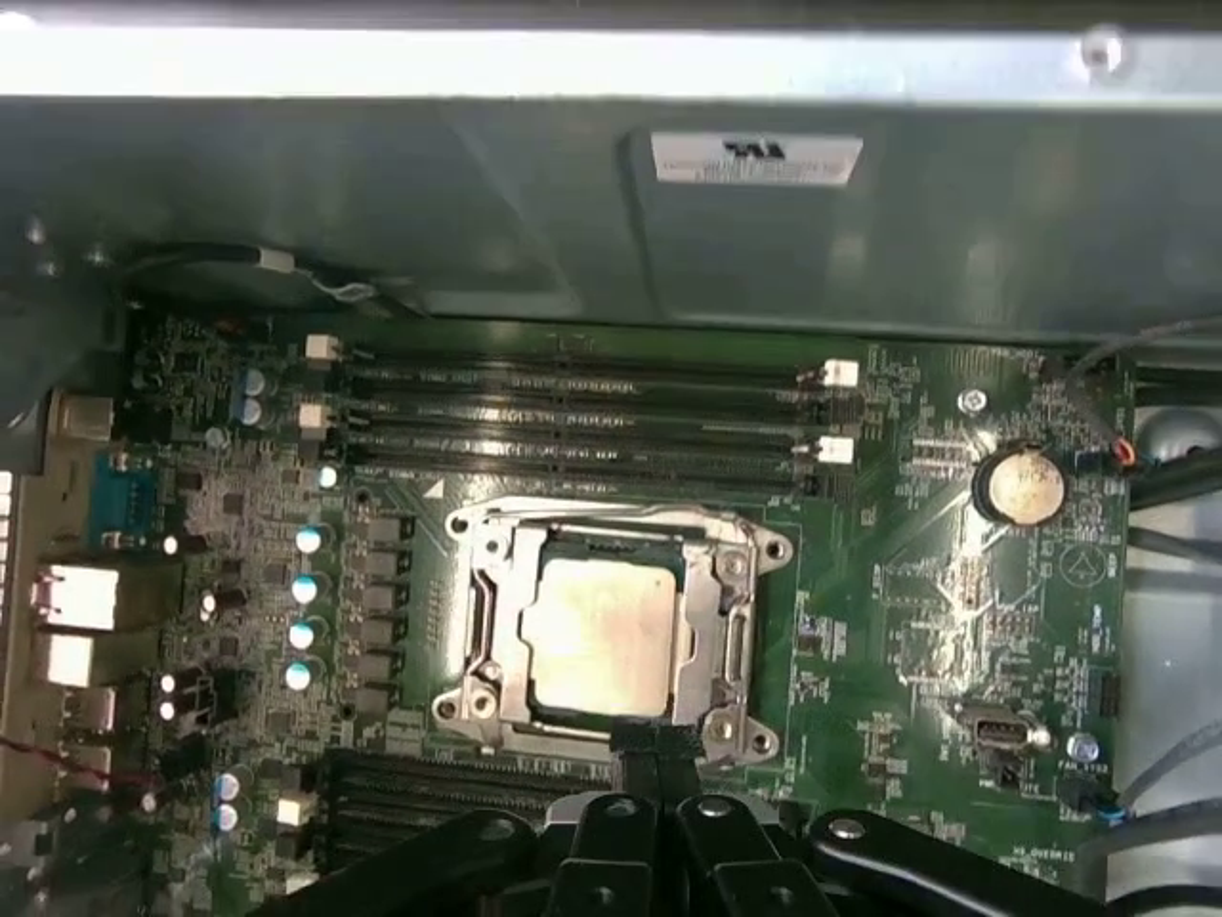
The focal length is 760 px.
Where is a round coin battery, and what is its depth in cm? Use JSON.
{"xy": [1022, 488], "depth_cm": 20.9}
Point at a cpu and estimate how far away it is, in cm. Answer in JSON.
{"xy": [602, 637], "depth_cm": 21.9}
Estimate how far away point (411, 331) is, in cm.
23.8
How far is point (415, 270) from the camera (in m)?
0.198
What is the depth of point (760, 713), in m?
0.221
